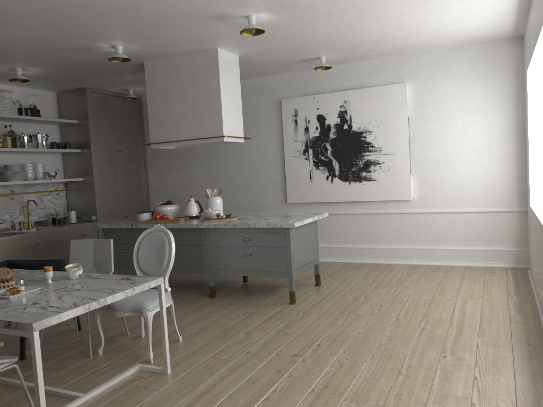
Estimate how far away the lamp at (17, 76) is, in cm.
485.3
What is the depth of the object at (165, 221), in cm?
471.8
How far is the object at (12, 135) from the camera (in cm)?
543.4
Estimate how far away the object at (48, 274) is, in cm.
278.4
